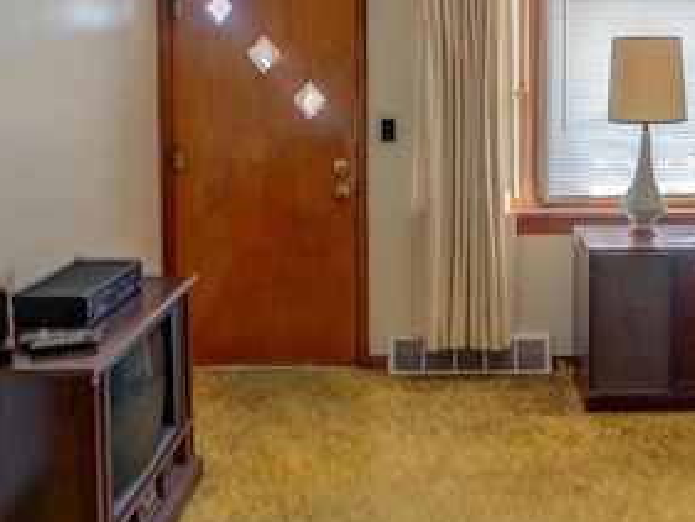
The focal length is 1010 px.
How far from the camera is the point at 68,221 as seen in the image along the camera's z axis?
3.85 metres

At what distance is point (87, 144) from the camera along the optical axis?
4056mm

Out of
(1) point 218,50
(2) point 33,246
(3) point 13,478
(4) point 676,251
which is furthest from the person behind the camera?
(1) point 218,50

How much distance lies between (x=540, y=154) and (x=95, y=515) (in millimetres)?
2946

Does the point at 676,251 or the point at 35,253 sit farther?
the point at 676,251

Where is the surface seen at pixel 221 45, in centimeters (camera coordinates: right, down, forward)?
(-60, -104, 495)

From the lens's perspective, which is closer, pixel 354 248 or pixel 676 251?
pixel 676 251

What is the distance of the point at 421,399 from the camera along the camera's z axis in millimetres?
4584

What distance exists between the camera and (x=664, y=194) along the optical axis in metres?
4.85

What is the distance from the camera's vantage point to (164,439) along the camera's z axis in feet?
11.3

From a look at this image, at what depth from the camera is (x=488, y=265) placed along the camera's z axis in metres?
4.81

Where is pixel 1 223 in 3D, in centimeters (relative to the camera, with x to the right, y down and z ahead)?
(-106, -12, 329)

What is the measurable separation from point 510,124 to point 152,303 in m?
2.16

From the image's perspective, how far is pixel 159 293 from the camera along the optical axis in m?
3.48

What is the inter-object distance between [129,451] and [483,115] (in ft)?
8.05

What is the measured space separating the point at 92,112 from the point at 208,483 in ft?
4.95

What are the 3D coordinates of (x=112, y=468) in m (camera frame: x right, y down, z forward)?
(-0.62, 0.55, 2.86)

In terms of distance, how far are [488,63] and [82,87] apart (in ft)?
5.99

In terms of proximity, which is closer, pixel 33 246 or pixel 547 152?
pixel 33 246

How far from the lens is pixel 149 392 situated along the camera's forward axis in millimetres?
3211

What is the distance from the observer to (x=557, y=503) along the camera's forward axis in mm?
3412

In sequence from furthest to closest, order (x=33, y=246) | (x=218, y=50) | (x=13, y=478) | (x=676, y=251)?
(x=218, y=50), (x=676, y=251), (x=33, y=246), (x=13, y=478)

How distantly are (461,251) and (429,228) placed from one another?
7.5 inches
